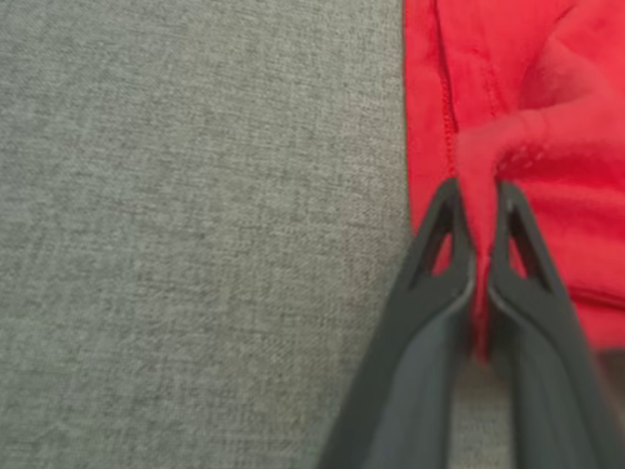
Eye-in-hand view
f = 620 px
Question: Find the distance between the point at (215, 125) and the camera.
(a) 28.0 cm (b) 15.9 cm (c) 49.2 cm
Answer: b

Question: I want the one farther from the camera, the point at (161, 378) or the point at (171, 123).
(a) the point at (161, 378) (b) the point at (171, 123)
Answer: b

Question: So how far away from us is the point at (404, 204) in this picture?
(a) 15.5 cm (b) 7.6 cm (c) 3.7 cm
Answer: a

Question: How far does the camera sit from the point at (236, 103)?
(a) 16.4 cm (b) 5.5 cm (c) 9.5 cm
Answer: a

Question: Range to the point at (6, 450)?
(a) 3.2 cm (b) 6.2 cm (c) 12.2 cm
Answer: c

